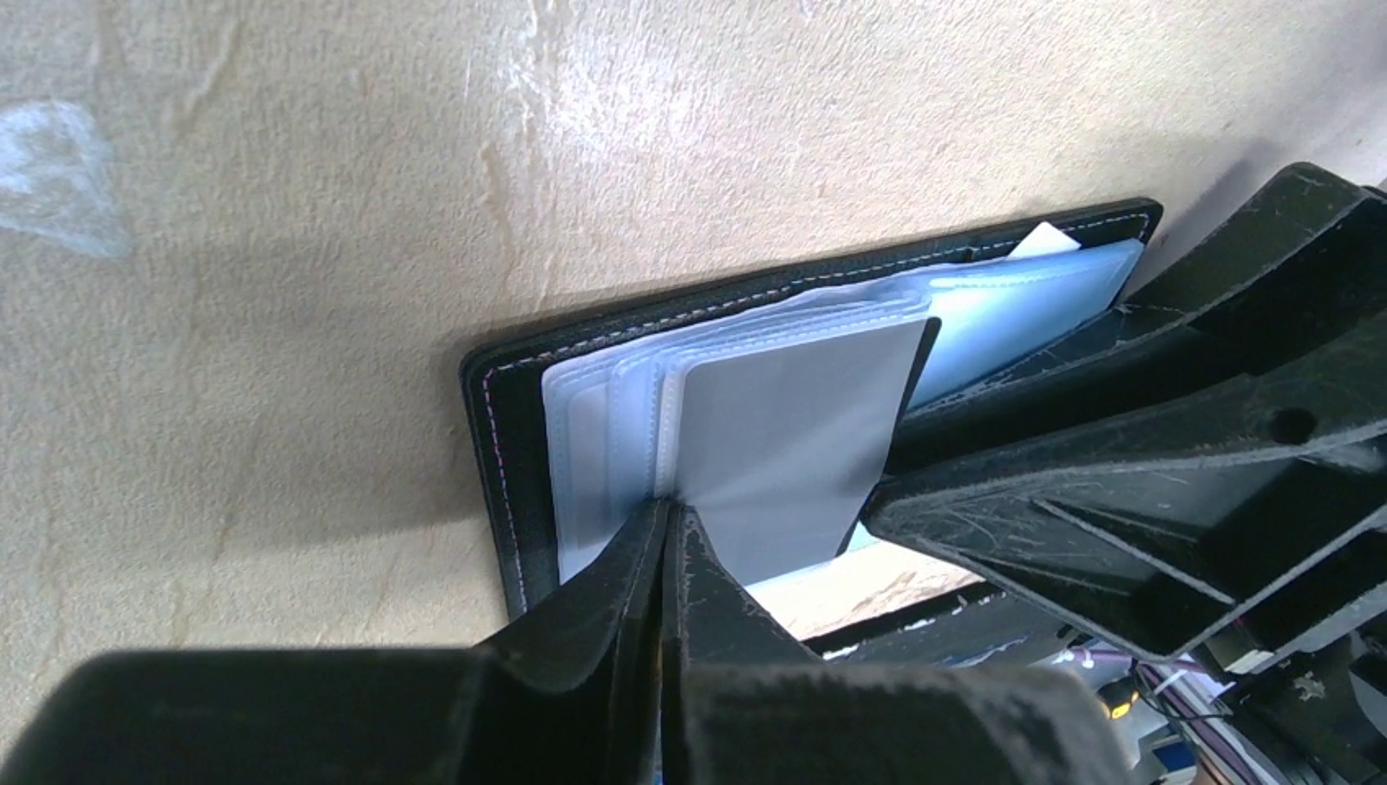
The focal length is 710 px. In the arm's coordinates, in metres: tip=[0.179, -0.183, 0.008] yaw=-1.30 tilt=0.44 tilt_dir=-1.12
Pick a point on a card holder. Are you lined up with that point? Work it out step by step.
Card holder: at (502, 368)
Spot straight below the gripper: (650, 483)
Gap right in the picture ≈ -0.025 m
Gap up in the picture ≈ 0.047 m
Picture right, in the arm's axes = (cos(yaw), sin(yaw)) = (cos(-1.30), sin(-1.30)) = (0.267, -0.964)
Picture up, in the arm's axes = (-sin(yaw), cos(yaw)) = (0.964, 0.267)
Move = gap right * picture right + gap up * picture up = -0.025 * (0.267, -0.964) + 0.047 * (0.964, 0.267) = (0.039, 0.037) m
New position = tip + move = (0.179, -0.183) + (0.039, 0.037) = (0.218, -0.146) m
Distance to move = sqrt(0.039^2 + 0.037^2) = 0.054 m
Lined up (within 0.02 m)? 0.054 >= 0.02, so no
